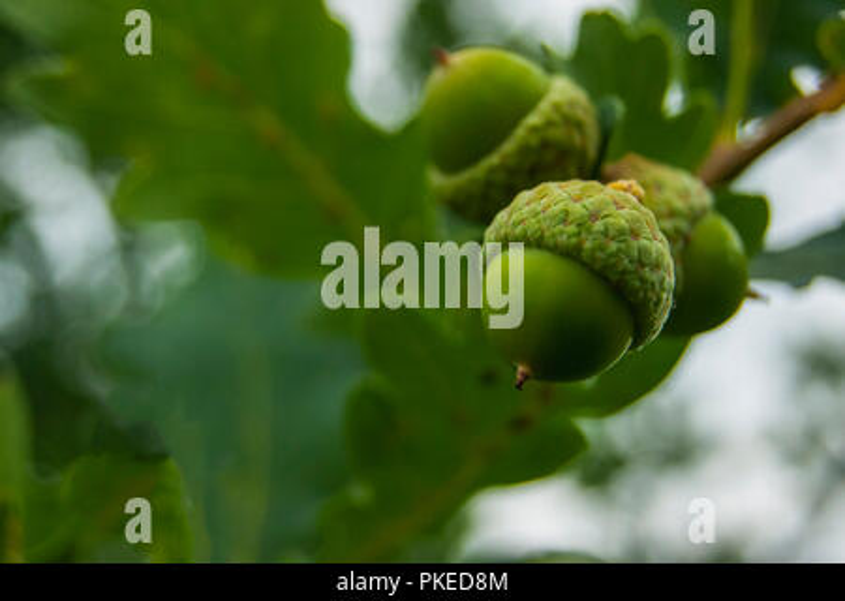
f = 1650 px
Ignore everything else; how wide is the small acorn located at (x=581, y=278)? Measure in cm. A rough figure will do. 2 centimetres.
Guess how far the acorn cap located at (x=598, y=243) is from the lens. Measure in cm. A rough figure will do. 16 centimetres.
